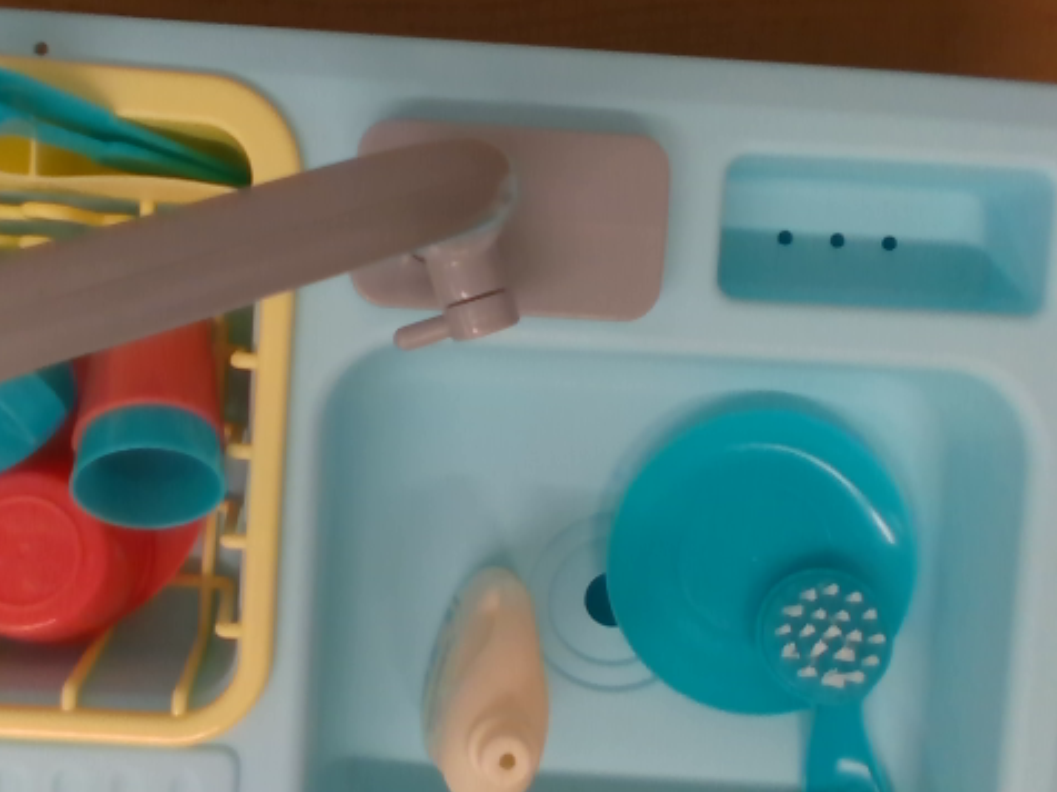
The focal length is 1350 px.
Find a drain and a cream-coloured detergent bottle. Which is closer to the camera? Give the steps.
Drain: pixel (582, 644), depth: about 44.9 cm
Cream-coloured detergent bottle: pixel (485, 702), depth: about 36.2 cm
Comparison: 36.2 < 44.9
Answer: cream-coloured detergent bottle
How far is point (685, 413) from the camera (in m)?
0.444
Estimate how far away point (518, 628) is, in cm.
39.2
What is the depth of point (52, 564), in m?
0.382
